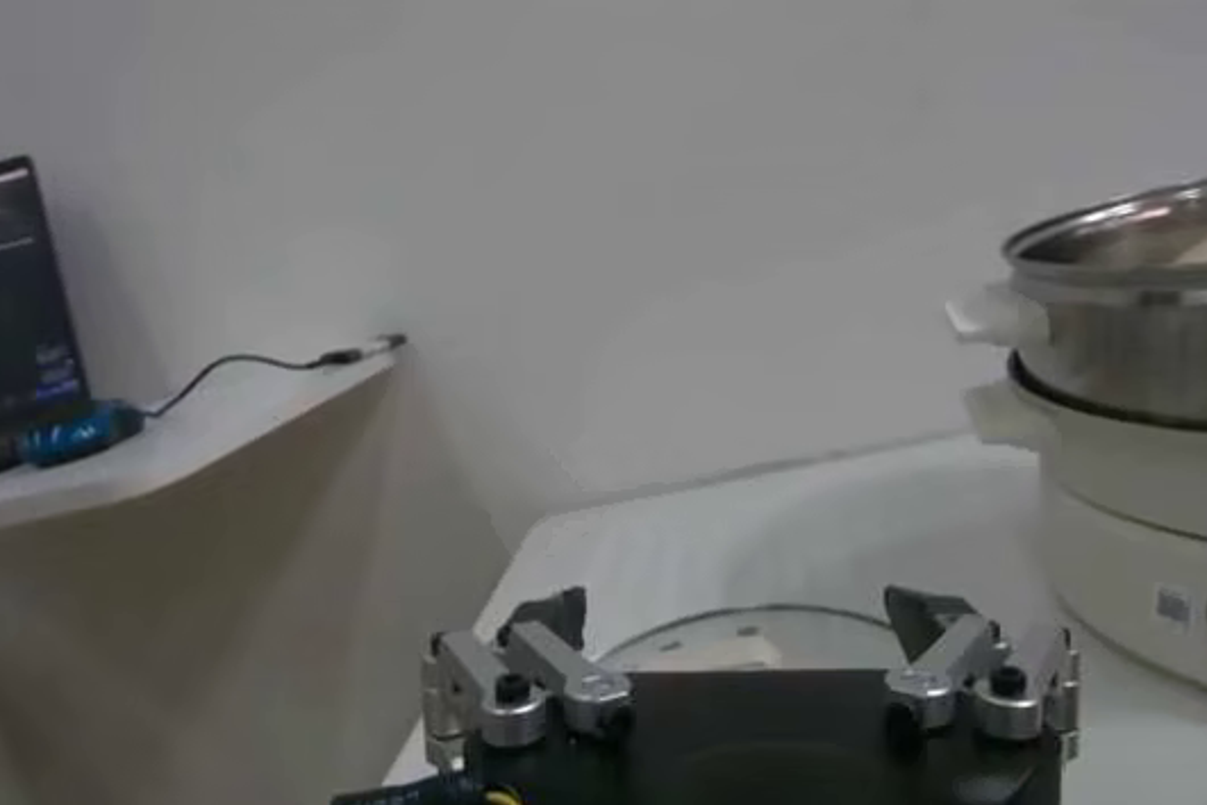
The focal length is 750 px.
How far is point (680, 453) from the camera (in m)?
0.771
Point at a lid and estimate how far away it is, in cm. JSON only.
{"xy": [798, 637], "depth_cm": 48.3}
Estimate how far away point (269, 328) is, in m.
0.746
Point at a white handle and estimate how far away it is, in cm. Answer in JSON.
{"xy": [996, 317], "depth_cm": 38.9}
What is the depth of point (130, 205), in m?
0.713
